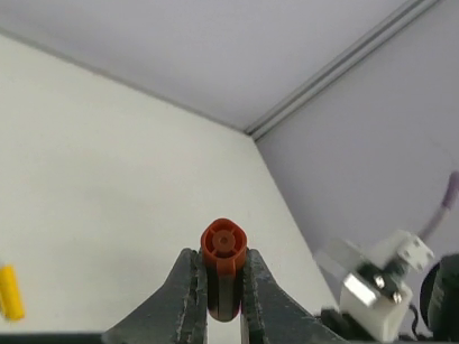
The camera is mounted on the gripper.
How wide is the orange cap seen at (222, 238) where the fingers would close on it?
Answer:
Around 1.2 centimetres
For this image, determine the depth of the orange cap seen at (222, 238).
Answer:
Around 12.0 centimetres
